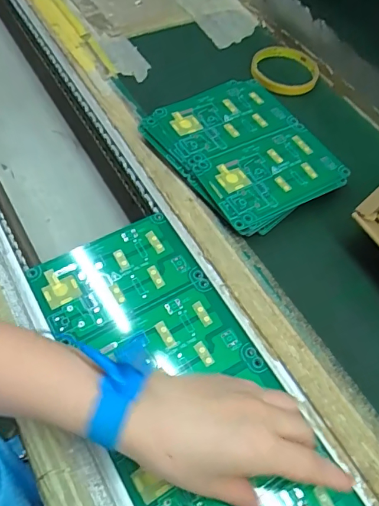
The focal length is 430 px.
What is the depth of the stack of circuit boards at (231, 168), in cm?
45.1
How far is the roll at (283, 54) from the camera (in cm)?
54.6
